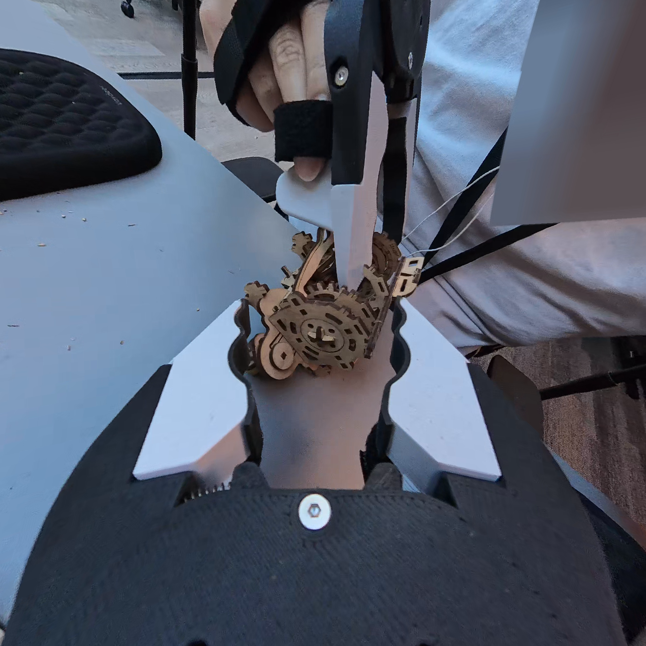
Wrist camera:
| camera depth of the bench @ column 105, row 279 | 0.160 m |
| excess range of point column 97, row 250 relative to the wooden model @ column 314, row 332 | 0.031 m |
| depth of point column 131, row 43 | 1.658 m |
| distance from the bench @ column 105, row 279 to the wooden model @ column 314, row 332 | 0.131 m |
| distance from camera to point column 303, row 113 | 0.119 m |
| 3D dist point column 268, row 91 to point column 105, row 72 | 0.249 m |
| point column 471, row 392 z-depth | 0.079 m |
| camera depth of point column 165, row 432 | 0.069 m |
